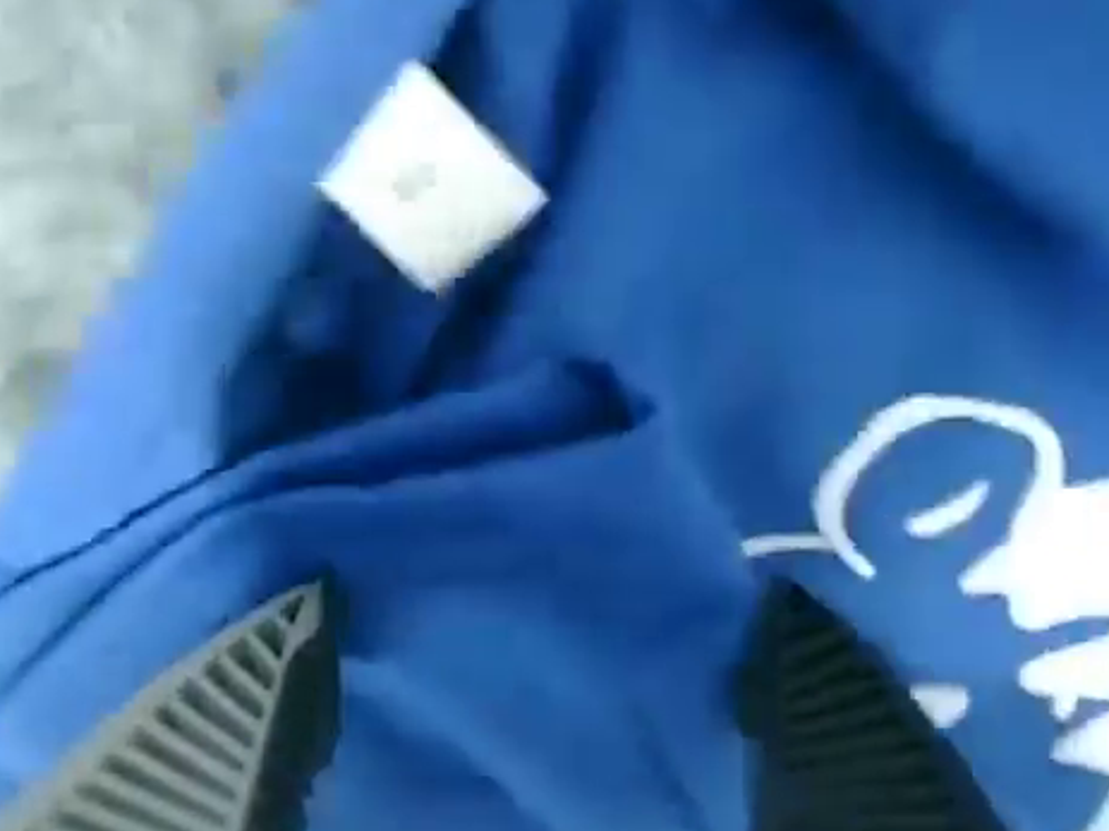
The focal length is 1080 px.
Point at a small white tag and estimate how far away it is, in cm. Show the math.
Position in the image: (427, 185)
Endpoints: (364, 119), (490, 250)
Apparent span = sqrt((490 - 364)**2 + (250 - 119)**2) = 182 px
Physical span ~ 2.0 cm
Distance = focal length * physical span / apparent span = 1080 * 2.0 / 182 = 11.9 cm
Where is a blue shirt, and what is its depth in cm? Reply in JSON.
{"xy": [844, 317], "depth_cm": 12.0}
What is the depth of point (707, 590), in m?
0.127
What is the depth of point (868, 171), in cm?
11.7
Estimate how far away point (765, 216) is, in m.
0.120
